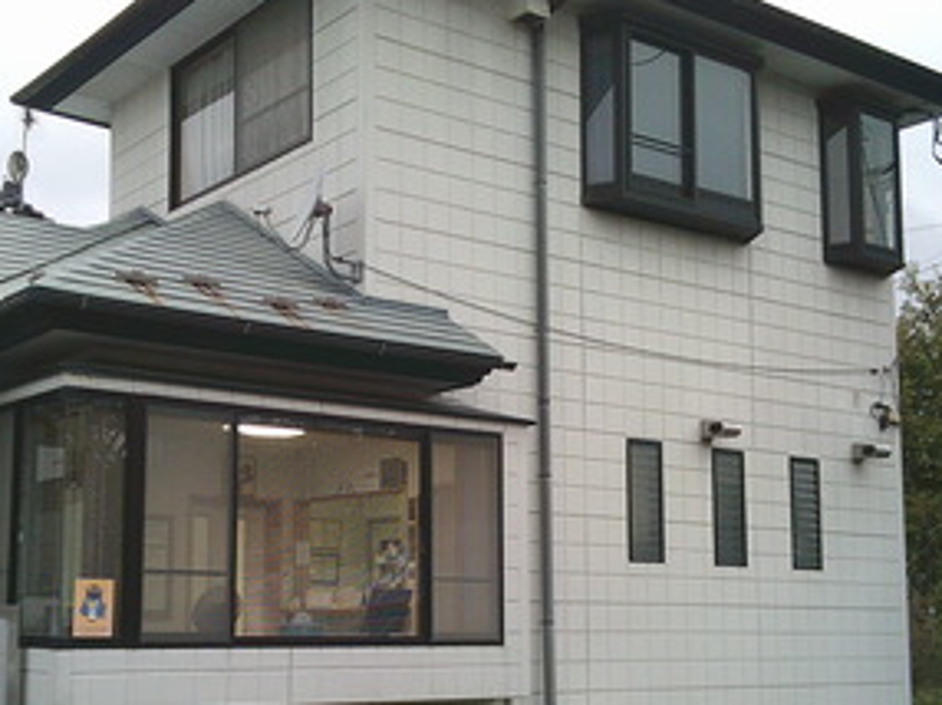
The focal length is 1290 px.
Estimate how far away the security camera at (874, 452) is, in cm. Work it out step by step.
Opposite edges: (851, 452), (892, 450)
Physical size ~ 34.8 cm
Apparent size = sqrt((892 - 851)**2 + (452 - 450)**2) = 41 px
Distance = focal length * physical size / apparent size = 1290 * 34.8 / 41 = 1094.9 cm
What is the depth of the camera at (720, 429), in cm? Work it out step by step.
Opposite edges: (703, 432), (742, 427)
Physical size ~ 30.1 cm
Apparent size = sqrt((742 - 703)**2 + (432 - 427)**2) = 39 px
Distance = focal length * physical size / apparent size = 1290 * 30.1 / 39 = 995.6 cm
